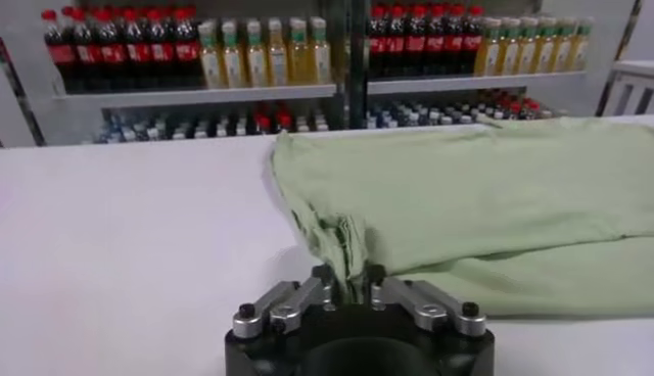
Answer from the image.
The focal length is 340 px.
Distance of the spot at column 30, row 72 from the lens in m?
about 0.979 m
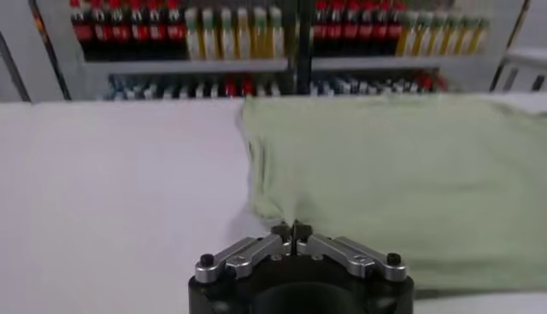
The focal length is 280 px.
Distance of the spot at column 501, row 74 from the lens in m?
about 1.283 m
